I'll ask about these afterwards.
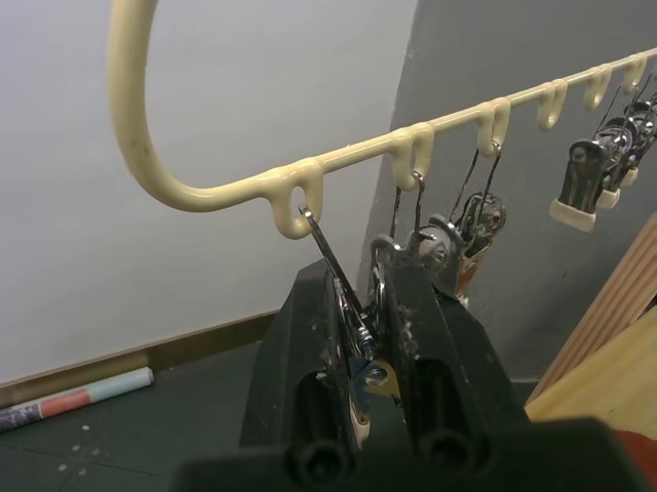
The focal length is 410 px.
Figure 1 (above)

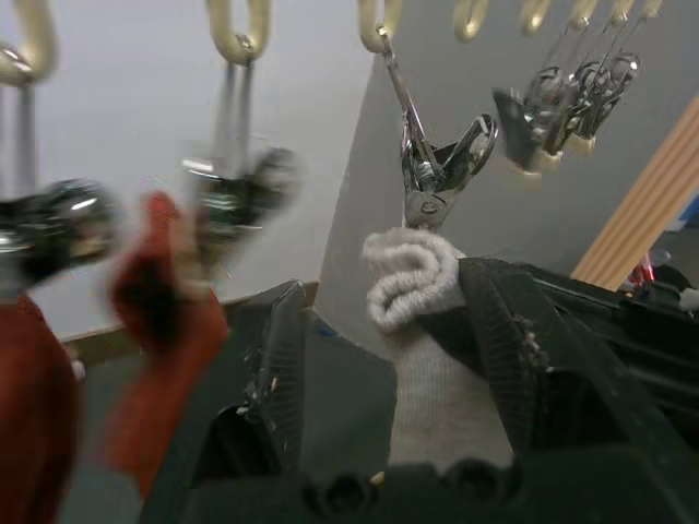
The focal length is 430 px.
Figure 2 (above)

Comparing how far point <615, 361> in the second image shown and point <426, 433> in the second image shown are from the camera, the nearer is point <615, 361> in the second image shown.
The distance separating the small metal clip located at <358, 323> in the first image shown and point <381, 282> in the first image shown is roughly 0.011 meters.
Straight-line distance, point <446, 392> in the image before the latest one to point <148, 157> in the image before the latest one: 0.075 meters.
